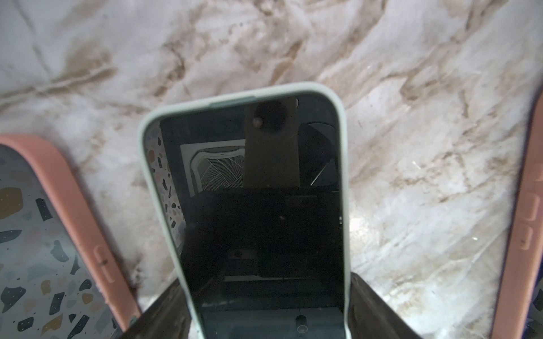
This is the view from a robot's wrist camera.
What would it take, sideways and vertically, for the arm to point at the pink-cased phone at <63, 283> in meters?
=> Left by 0.086 m; up by 0.015 m
